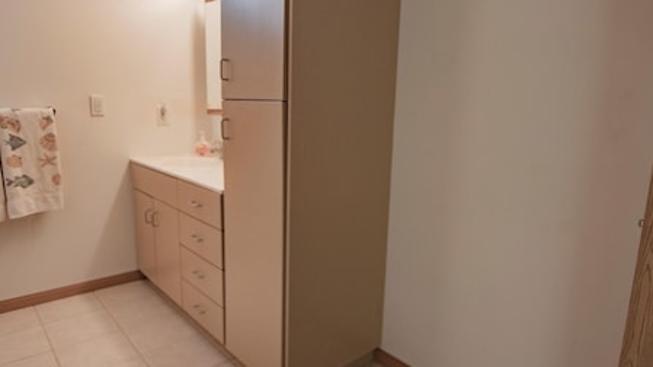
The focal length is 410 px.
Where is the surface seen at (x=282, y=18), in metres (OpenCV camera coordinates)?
(-0.15, -0.57, 1.38)

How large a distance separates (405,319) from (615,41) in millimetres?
1360

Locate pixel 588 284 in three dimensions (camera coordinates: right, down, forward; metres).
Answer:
(0.83, 0.32, 1.28)

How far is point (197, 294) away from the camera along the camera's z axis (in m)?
2.14

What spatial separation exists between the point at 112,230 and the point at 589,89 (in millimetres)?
2690

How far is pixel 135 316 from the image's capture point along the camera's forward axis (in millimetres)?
2393

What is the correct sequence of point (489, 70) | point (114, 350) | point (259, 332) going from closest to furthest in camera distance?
point (489, 70) < point (259, 332) < point (114, 350)

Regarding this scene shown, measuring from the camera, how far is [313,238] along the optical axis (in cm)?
160

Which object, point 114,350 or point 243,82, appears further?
point 114,350

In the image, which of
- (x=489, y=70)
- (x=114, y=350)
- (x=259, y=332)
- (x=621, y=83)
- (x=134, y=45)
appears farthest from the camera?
(x=134, y=45)

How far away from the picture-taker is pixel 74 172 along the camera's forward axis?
8.12 feet

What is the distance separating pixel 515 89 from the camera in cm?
137

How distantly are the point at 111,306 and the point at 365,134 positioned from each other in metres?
1.89

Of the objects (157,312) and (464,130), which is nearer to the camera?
(464,130)

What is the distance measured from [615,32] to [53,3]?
2.64 m

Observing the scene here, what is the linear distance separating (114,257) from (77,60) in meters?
1.24

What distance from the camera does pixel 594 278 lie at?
1.27m

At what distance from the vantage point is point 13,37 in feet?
7.09

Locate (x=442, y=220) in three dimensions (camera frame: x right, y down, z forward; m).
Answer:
(0.48, 0.15, 1.66)

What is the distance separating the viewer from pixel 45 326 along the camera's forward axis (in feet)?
7.45

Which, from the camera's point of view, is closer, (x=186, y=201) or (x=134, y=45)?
(x=186, y=201)

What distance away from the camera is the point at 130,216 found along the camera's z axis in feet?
8.98

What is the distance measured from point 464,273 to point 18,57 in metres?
2.48
